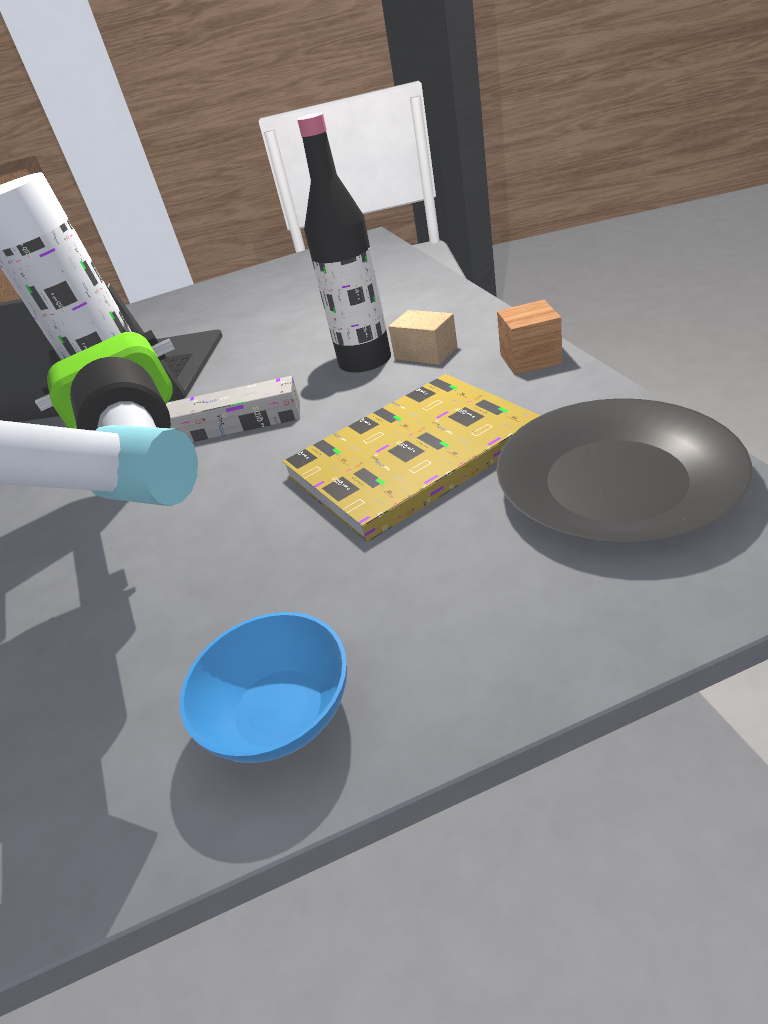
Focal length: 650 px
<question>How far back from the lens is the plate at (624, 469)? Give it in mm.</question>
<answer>Approx. 620 mm.</answer>
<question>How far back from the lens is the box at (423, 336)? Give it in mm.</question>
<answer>Approx. 848 mm.</answer>
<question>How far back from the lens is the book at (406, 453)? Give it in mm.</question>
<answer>Approx. 681 mm.</answer>
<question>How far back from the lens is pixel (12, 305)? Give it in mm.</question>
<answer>Approx. 783 mm.</answer>
